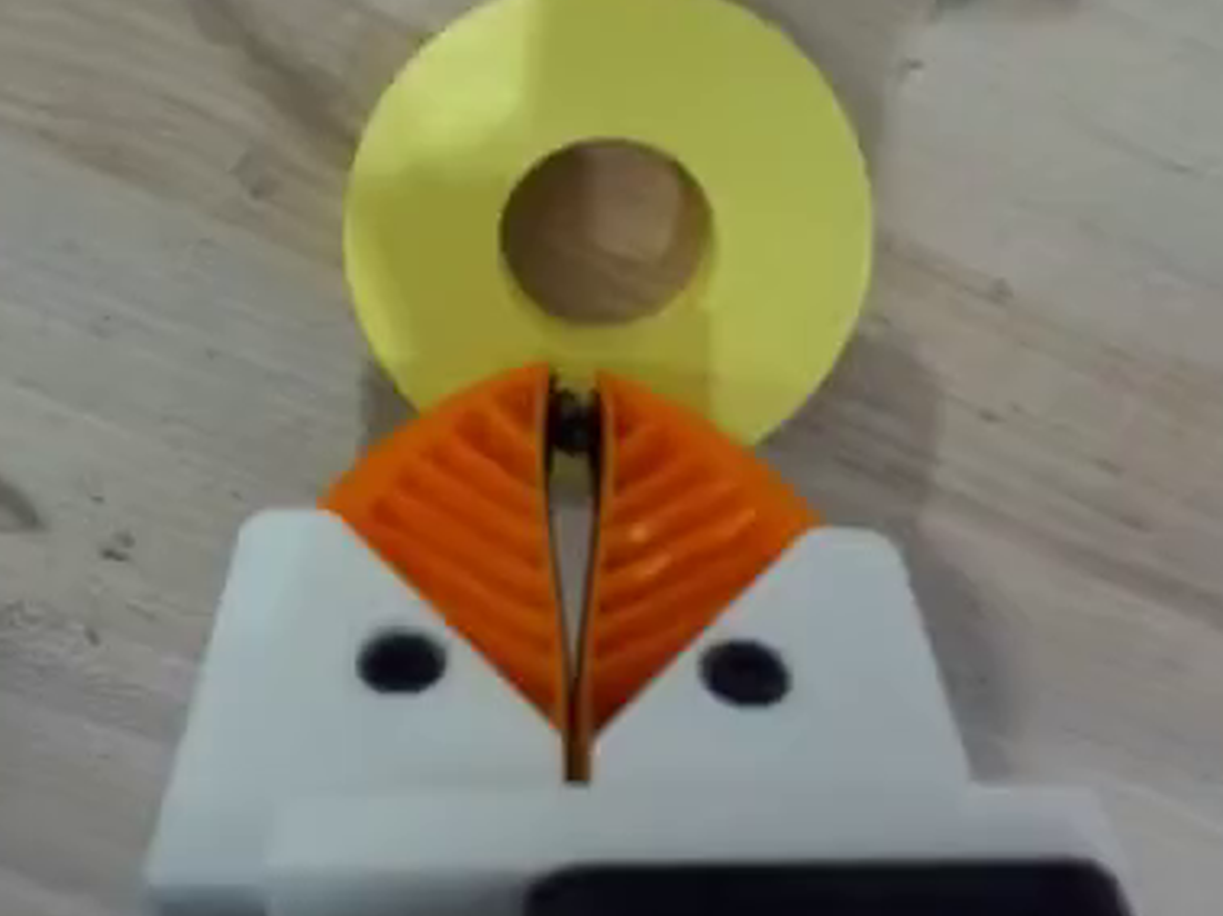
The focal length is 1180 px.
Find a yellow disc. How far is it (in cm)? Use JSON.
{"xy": [598, 59], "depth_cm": 20.0}
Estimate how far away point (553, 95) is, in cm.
20.3
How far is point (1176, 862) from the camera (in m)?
0.26
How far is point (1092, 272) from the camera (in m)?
0.21
